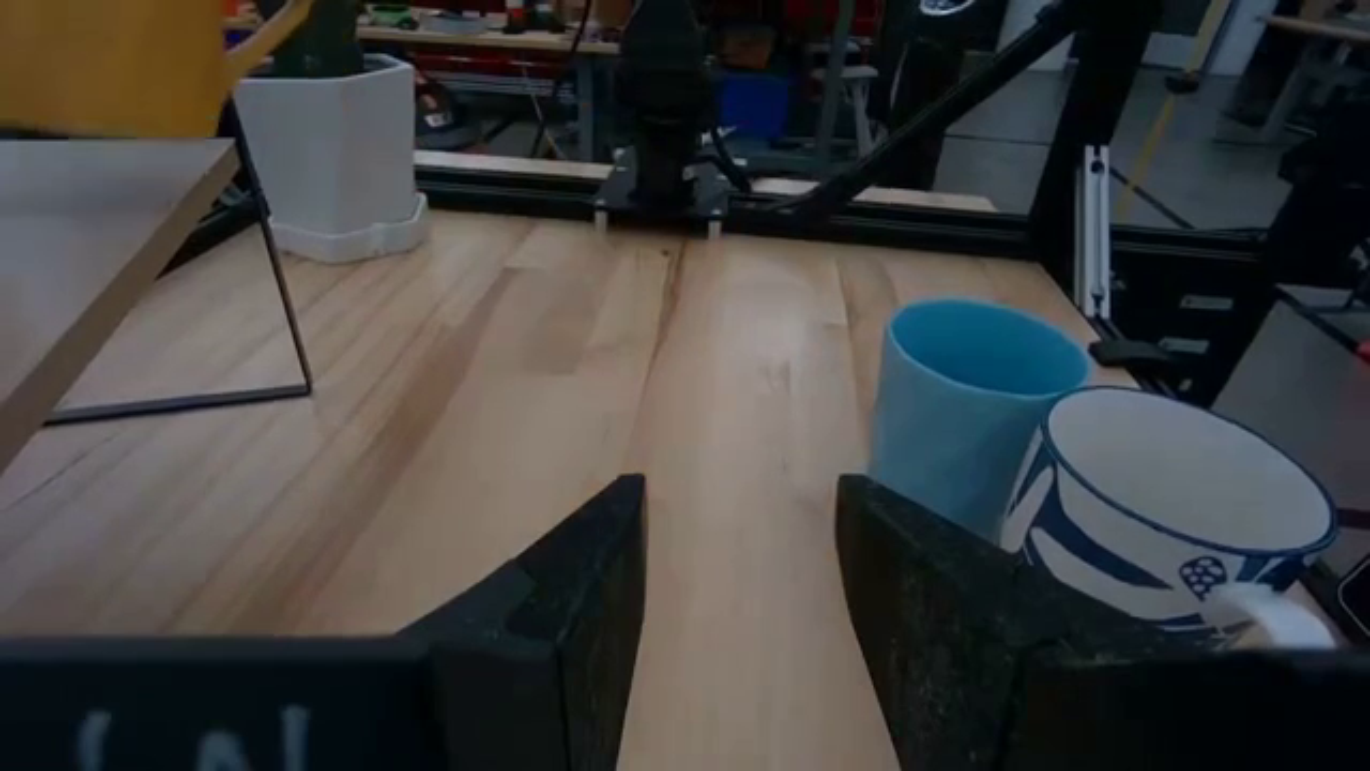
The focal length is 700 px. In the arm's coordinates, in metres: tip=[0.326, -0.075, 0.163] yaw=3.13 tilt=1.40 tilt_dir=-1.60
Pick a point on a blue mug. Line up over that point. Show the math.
Blue mug: pixel (981, 363)
Where the gripper would land: below the picture
Error right in the picture ~ 0.144 m
Error up in the picture ~ 0.224 m
Picture right, in the arm's axes = (cos(yaw), sin(yaw)) = (cos(3.13), sin(3.13)) = (-1.000, 0.012)
Picture up, in the arm's axes = (-sin(yaw), cos(yaw)) = (-0.012, -1.000)
Move = error right * picture right + error up * picture up = 0.144 * (-1.000, 0.012) + 0.224 * (-0.012, -1.000) = (-0.147, -0.222) m
New position = tip + move = (0.326, -0.075) + (-0.147, -0.222) = (0.179, -0.297) m
Length of the move = sqrt((-0.147)**2 + (-0.222)**2) = 0.266 m
Lined up before moving (within 0.02 m)? 0.266 >= 0.02, so no
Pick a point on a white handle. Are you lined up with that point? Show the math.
White handle: pixel (1244, 600)
Where the gripper would land: below the picture
Error right in the picture ~ 0.152 m
Error up in the picture ~ 0.053 m
Picture right, in the arm's axes = (cos(yaw), sin(yaw)) = (cos(3.13), sin(3.13)) = (-1.000, 0.012)
Picture up, in the arm's axes = (-sin(yaw), cos(yaw)) = (-0.012, -1.000)
Move = error right * picture right + error up * picture up = 0.152 * (-1.000, 0.012) + 0.053 * (-0.012, -1.000) = (-0.153, -0.051) m
New position = tip + move = (0.326, -0.075) + (-0.153, -0.051) = (0.173, -0.126) m
Length of the move = sqrt((-0.153)**2 + (-0.051)**2) = 0.161 m
Lined up (within 0.02 m)? 0.161 >= 0.02, so no
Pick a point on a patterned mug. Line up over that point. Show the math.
Patterned mug: pixel (1144, 523)
Where the gripper would land: below the picture
Error right in the picture ~ 0.126 m
Error up in the picture ~ 0.068 m
Picture right, in the arm's axes = (cos(yaw), sin(yaw)) = (cos(3.13), sin(3.13)) = (-1.000, 0.012)
Picture up, in the arm's axes = (-sin(yaw), cos(yaw)) = (-0.012, -1.000)
Move = error right * picture right + error up * picture up = 0.126 * (-1.000, 0.012) + 0.068 * (-0.012, -1.000) = (-0.127, -0.066) m
New position = tip + move = (0.326, -0.075) + (-0.127, -0.066) = (0.199, -0.141) m
Length of the move = sqrt((-0.127)**2 + (-0.066)**2) = 0.143 m
Lined up before moving (within 0.02 m)? 0.143 >= 0.02, so no
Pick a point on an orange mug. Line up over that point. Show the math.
Orange mug: pixel (120, 67)
Where the gripper would land: below the picture
Error right in the picture ~ -0.203 m
Error up in the picture ~ 0.167 m
Picture right, in the arm's axes = (cos(yaw), sin(yaw)) = (cos(3.13), sin(3.13)) = (-1.000, 0.012)
Picture up, in the arm's axes = (-sin(yaw), cos(yaw)) = (-0.012, -1.000)
Move = error right * picture right + error up * picture up = -0.203 * (-1.000, 0.012) + 0.167 * (-0.012, -1.000) = (0.201, -0.169) m
New position = tip + move = (0.326, -0.075) + (0.201, -0.169) = (0.527, -0.244) m
Length of the move = sqrt(0.201**2 + (-0.169)**2) = 0.263 m
Lined up before moving (within 0.02 m)? 0.263 >= 0.02, so no
